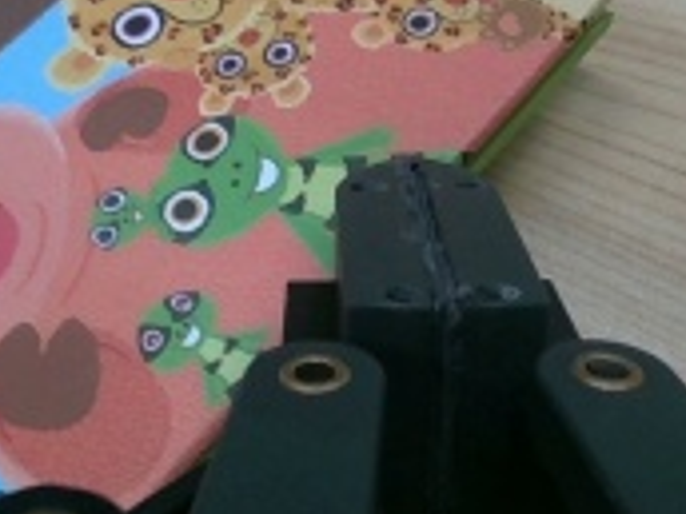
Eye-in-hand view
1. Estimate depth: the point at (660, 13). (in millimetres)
Estimated at 143 millimetres.
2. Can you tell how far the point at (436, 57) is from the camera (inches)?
Roughly 4.6 inches from the viewpoint.
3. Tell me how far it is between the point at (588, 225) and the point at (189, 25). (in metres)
Roughly 0.067 metres.
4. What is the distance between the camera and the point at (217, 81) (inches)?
The depth is 4.9 inches.
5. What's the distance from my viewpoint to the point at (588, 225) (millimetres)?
Depth: 127 millimetres.
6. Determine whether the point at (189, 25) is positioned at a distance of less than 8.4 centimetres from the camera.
No.
